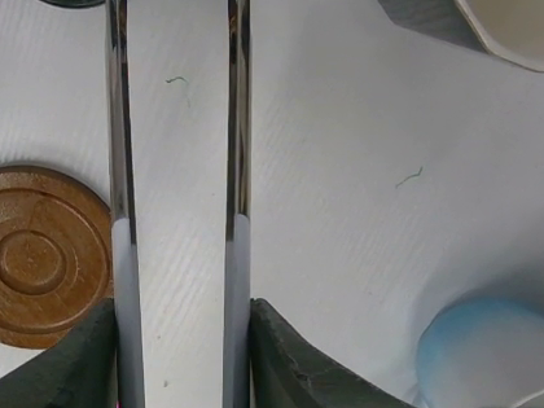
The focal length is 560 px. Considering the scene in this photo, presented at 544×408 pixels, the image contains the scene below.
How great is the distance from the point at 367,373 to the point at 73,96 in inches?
9.56

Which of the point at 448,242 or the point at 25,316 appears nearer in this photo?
the point at 25,316

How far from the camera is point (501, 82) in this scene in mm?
308

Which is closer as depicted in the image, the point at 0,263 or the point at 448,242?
the point at 0,263

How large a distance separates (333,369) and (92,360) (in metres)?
0.043

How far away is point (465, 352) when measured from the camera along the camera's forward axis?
31.3cm

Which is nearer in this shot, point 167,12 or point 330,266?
point 167,12

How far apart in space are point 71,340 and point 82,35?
201 mm

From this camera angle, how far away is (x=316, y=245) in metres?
0.323

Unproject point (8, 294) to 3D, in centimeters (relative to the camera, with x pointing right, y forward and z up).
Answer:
(-14.9, 29.6, -5.1)

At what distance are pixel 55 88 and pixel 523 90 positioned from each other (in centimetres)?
23.8

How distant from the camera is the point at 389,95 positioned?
300 millimetres

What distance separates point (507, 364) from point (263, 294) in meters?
0.129

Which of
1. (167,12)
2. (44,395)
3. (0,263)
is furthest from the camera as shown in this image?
(0,263)

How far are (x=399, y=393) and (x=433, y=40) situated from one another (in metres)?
0.215

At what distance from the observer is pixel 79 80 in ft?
0.894

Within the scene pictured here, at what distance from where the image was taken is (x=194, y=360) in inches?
13.33

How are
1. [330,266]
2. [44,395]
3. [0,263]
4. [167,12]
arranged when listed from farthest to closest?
1. [330,266]
2. [0,263]
3. [167,12]
4. [44,395]

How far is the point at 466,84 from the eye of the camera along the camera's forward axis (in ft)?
1.001

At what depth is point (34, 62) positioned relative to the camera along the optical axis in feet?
0.873

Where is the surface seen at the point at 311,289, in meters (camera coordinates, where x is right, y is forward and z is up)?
(0.022, 0.333, -0.051)

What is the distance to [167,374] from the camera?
0.339 m

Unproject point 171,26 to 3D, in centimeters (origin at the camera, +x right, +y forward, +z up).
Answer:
(-4.9, 27.2, 8.5)
